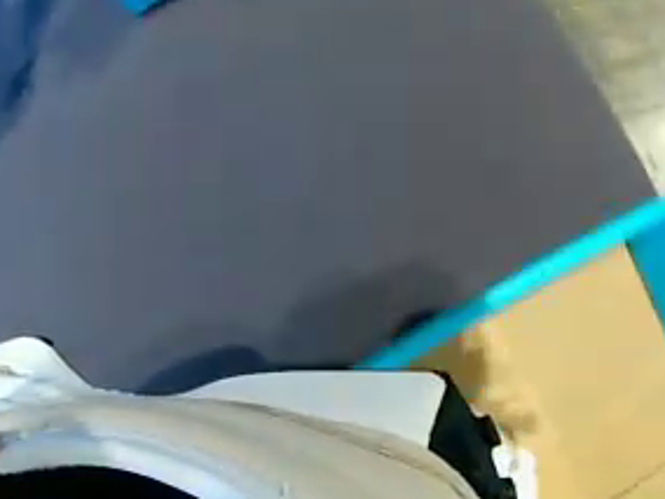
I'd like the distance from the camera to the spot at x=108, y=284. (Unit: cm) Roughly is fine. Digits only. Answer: 41
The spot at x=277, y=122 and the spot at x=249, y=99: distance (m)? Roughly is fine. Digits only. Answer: 0.04
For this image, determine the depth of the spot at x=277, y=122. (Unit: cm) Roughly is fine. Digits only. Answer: 40
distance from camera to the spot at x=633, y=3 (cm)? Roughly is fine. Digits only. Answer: 117
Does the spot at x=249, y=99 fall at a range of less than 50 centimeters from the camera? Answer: yep
